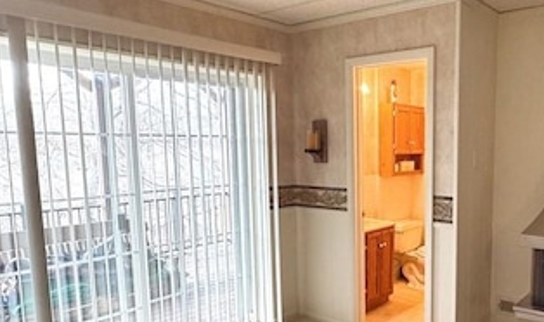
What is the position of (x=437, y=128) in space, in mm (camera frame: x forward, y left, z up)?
(2889, -1083, 212)

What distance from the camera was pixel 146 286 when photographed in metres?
3.02

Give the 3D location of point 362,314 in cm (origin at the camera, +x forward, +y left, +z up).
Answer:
(356, -73, -122)

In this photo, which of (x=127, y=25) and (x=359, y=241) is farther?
(x=359, y=241)

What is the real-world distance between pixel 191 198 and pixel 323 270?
125 centimetres

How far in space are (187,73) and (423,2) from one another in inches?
61.6

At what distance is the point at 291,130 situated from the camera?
3825mm

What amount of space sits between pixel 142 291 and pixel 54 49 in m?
1.43

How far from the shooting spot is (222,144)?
132 inches

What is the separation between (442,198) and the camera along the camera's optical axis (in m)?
2.90

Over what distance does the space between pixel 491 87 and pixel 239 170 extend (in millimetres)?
1888

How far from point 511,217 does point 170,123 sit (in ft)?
7.88

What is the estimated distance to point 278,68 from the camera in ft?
12.2

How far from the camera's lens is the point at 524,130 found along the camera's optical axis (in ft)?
9.82

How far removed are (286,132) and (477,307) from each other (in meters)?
1.98

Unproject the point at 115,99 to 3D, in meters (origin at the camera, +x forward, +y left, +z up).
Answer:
(2.87, 0.83, 0.33)

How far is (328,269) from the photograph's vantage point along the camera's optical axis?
370 centimetres

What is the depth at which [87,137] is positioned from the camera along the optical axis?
2.76 m

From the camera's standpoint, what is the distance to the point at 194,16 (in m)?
3.25

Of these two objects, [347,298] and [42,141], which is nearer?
[42,141]
